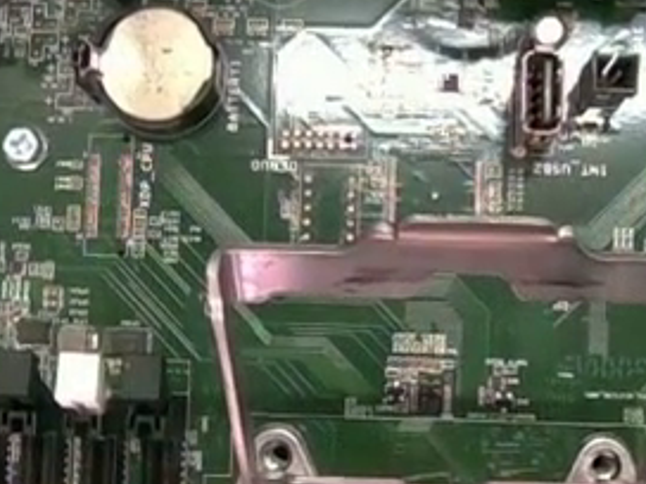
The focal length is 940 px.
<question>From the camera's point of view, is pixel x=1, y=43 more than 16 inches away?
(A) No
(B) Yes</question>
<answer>A</answer>
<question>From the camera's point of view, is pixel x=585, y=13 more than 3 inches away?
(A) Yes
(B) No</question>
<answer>A</answer>
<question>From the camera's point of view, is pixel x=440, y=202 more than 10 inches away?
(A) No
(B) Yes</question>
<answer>A</answer>
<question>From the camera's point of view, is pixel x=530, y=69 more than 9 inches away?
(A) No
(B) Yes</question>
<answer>A</answer>
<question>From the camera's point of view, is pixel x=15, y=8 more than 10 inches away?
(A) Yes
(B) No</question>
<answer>B</answer>
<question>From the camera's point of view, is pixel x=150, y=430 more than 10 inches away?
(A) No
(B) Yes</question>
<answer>A</answer>
